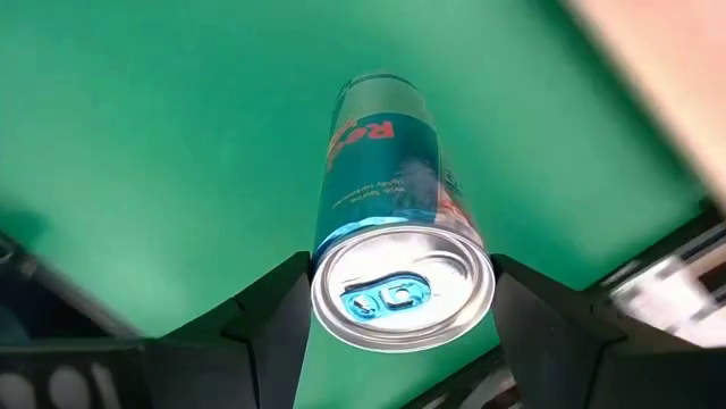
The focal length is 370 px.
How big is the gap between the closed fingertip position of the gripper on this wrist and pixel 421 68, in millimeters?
185

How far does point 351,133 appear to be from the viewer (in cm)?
13.1

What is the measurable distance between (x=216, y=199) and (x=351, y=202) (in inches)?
9.31

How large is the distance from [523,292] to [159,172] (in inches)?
11.92

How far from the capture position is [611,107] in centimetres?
24.9

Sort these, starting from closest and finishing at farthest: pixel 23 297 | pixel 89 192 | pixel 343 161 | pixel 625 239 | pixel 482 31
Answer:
pixel 343 161 < pixel 482 31 < pixel 625 239 < pixel 89 192 < pixel 23 297

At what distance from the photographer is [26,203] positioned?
1.054 ft

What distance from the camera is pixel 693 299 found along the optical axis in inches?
10.54

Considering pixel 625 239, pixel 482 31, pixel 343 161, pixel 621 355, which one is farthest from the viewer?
pixel 625 239

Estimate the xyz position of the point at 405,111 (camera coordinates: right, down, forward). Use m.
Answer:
(0.014, -0.035, 0.137)

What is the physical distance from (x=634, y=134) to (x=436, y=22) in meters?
0.159

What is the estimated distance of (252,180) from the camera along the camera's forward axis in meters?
0.293

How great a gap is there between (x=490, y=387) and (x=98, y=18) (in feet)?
1.386

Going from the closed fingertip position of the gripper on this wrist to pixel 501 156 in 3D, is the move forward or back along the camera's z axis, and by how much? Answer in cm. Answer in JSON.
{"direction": "forward", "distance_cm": 15.8}

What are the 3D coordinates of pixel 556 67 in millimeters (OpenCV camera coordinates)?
(127, -93, 245)

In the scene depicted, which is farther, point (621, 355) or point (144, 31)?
point (144, 31)

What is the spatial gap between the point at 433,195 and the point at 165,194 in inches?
10.95

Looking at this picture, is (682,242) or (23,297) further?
(23,297)

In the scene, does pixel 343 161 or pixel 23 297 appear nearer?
pixel 343 161

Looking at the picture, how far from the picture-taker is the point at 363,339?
0.107 m

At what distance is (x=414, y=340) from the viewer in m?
0.108

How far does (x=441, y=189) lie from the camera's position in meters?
0.105

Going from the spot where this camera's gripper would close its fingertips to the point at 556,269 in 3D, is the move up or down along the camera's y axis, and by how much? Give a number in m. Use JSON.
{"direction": "down", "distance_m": 0.033}

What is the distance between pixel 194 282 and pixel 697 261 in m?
0.401

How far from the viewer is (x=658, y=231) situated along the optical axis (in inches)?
10.72

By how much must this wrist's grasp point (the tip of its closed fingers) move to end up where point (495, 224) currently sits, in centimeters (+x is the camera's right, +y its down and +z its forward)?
(8.8, -0.4, 17.5)

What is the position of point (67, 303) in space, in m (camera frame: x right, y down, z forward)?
(-0.294, 0.096, 0.354)
